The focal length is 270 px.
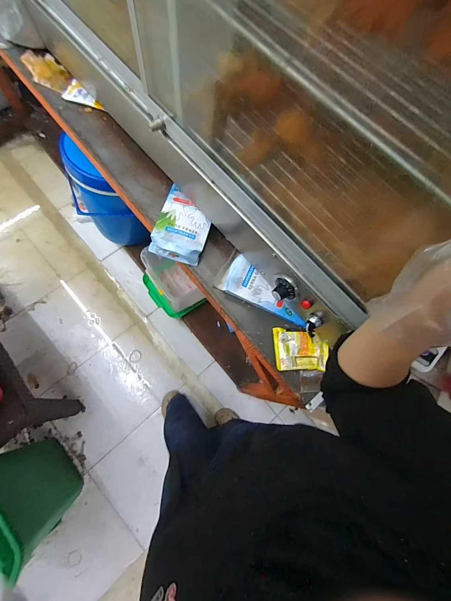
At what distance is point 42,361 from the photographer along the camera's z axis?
130.4cm

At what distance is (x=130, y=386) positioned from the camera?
4.315 feet

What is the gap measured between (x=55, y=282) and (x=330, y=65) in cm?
152.0

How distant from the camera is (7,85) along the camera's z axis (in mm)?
1486

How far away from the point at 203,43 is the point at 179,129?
168 millimetres

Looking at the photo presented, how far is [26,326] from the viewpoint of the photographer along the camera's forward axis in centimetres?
134.0

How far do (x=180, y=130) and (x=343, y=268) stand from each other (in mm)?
378

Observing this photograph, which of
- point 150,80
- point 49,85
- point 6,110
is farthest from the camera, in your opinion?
point 6,110

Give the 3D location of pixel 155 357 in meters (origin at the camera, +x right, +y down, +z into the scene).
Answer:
(-0.364, 0.298, 1.378)

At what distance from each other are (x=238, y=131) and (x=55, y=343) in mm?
1327

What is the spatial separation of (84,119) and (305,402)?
0.882 metres

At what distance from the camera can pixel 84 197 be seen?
1.088 metres

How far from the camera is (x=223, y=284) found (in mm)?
596

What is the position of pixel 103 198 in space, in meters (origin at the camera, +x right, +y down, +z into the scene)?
(-0.494, -0.412, 1.074)

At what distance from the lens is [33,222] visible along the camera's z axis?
58.83 inches

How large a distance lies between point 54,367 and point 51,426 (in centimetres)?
26.9

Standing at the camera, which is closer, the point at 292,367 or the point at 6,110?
the point at 292,367

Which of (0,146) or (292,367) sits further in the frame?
(0,146)

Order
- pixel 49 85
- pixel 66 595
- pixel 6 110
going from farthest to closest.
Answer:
pixel 6 110 → pixel 66 595 → pixel 49 85

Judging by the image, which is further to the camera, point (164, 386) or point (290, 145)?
point (164, 386)

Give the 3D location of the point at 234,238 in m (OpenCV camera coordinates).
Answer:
(0.019, -0.138, 0.594)

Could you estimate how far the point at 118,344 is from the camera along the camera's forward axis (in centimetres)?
136.9

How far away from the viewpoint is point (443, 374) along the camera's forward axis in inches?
22.43
